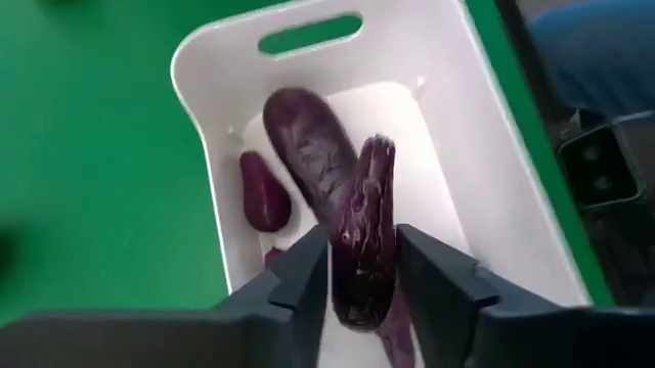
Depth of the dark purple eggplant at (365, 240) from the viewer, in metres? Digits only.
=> 0.096
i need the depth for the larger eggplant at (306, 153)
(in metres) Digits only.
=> 0.181
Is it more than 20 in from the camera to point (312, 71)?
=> No.
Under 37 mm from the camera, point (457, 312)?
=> No.
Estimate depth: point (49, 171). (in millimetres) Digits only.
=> 227
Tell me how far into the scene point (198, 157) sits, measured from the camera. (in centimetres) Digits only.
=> 22.7
